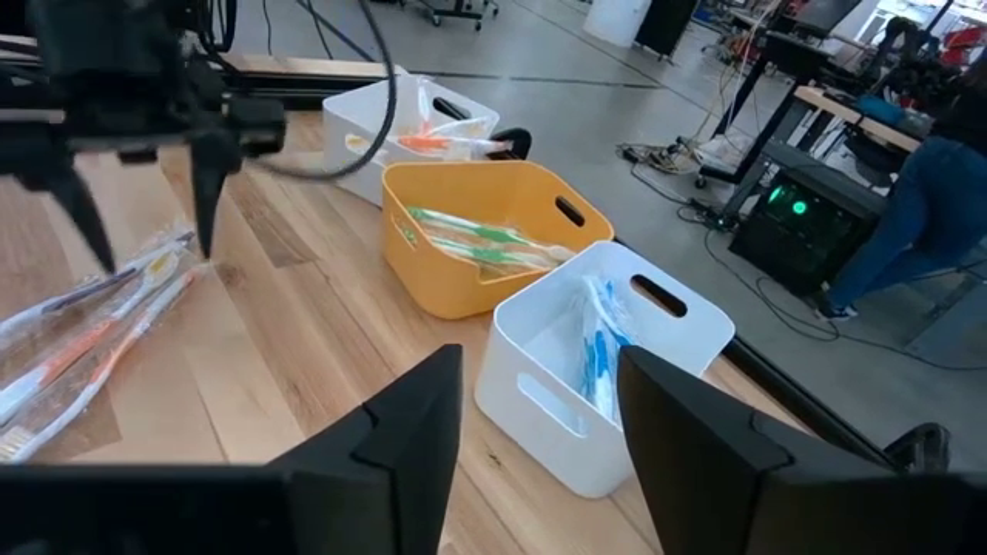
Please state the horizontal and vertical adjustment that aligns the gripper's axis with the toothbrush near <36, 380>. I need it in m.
left by 0.276 / down by 0.100
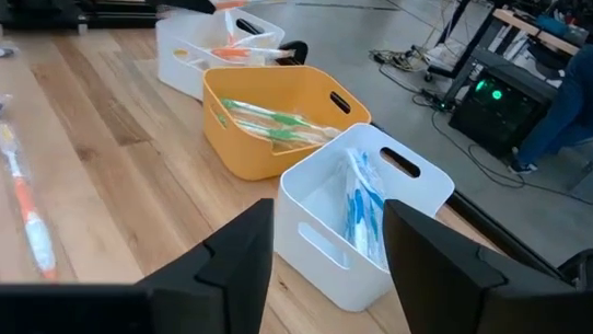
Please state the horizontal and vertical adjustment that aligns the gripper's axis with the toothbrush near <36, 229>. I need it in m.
left by 0.231 / down by 0.111
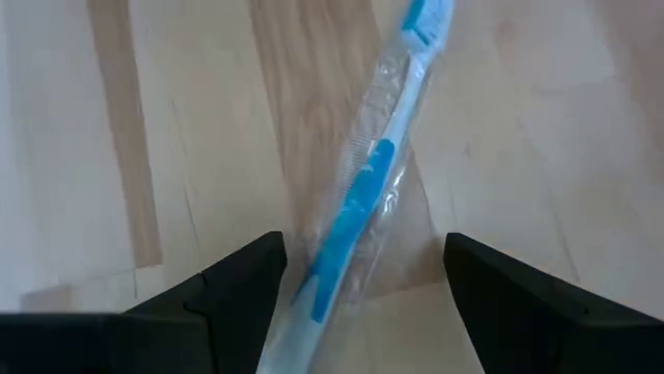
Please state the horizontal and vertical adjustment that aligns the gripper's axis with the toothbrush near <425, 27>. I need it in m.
right by 0.020 / up by 0.066
